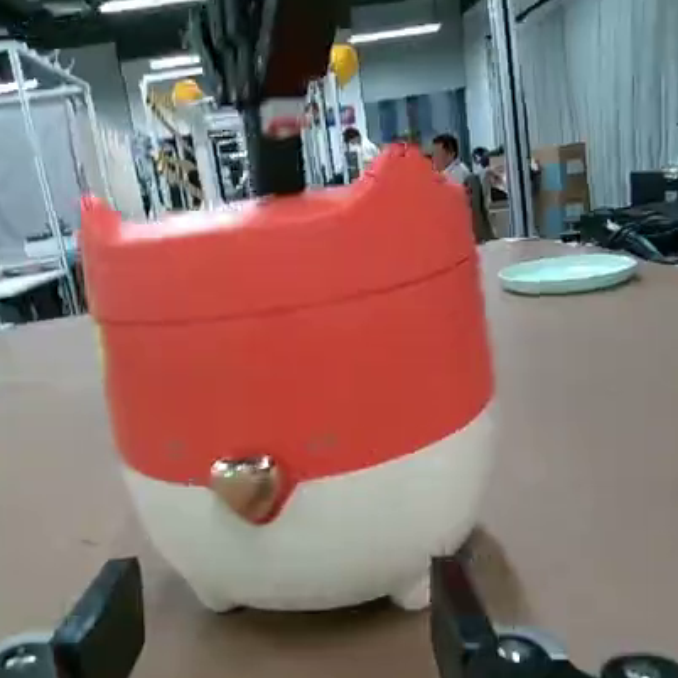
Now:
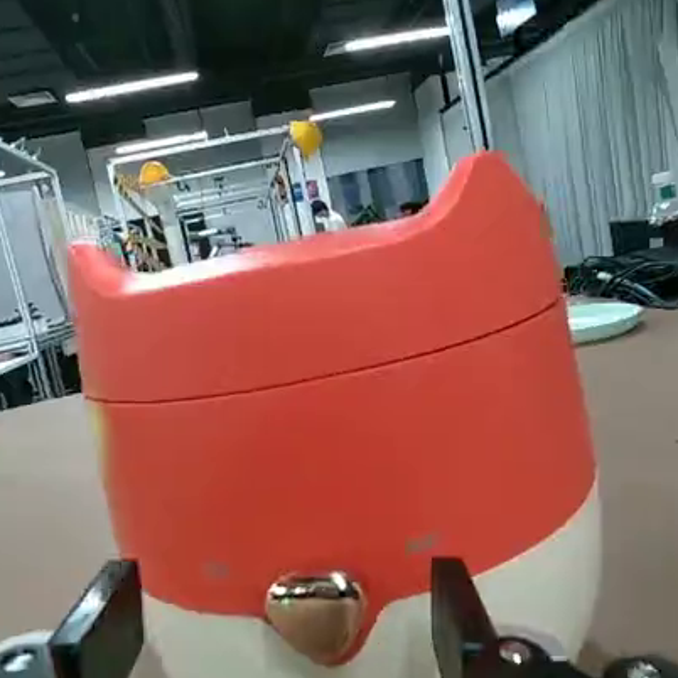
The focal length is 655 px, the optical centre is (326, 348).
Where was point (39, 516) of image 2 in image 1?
[61, 418]
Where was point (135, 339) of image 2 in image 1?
[124, 276]
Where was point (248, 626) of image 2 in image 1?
[197, 492]
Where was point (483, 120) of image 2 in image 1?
[511, 63]
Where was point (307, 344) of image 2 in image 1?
[248, 288]
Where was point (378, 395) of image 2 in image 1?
[299, 329]
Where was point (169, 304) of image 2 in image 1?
[149, 251]
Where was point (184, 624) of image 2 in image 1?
[153, 489]
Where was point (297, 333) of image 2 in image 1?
[241, 279]
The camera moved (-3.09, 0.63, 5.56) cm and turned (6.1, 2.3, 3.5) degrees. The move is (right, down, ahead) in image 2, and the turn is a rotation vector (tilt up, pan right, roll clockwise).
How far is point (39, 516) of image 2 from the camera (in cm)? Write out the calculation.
Same point in image 1: (61, 418)
Lens distortion: small
Corrected for the turn = (61, 418) rotated by (-6.1, -2.3, -3.5) degrees = (32, 509)
Shift in x = 32 - 39 = -7 px, too small to triangulate
Depth by eye: about 57.8 cm
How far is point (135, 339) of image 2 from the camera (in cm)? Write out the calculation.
Same point in image 1: (124, 276)
Lens distortion: small
Corrected for the turn = (124, 276) rotated by (-6.1, -2.3, -3.5) degrees = (94, 359)
Shift in x = 94 - 135 = -41 px
Pixels from centre = 94 - 326 = -232 px
Depth = (focal length * move right - pixels from centre * move ahead) / shift = (655 * (-3.09) - (-232) * 5.56) / (-41) = (-2023.95 - (-1289.92)) / (-41) = -734.03 / (-41) = 17.9 cm
